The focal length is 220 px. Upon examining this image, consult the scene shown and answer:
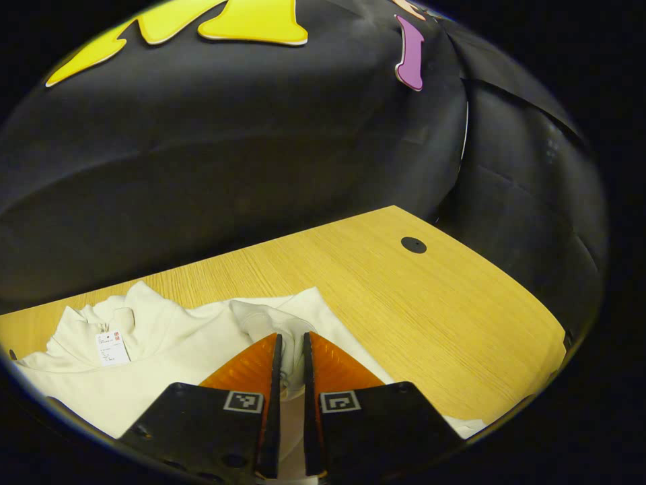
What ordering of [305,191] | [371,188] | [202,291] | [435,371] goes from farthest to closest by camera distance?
[371,188], [305,191], [202,291], [435,371]

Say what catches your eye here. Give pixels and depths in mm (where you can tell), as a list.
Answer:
- wooden table (420,310): 236 mm
- small white tag (112,348)
- cream garment (164,356): 126 mm

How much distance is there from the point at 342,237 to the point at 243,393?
0.31 m

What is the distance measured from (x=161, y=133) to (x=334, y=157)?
274mm

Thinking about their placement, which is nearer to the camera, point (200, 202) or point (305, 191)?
point (200, 202)

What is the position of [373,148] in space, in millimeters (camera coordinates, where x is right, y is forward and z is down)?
(105, 382, -210)

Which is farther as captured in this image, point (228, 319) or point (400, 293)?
point (400, 293)

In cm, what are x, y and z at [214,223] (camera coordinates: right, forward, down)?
(-15.8, 28.5, -3.3)

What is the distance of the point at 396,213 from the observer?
47.0cm

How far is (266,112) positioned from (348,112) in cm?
15.2

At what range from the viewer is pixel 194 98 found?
173 millimetres

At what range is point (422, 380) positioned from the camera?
154 mm

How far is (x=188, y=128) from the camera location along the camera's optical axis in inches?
7.68

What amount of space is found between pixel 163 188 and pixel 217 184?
76mm

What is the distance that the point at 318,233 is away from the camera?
359mm

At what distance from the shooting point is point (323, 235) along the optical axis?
356mm

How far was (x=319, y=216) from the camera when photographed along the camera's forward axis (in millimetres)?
401

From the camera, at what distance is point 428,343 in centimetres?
19.4
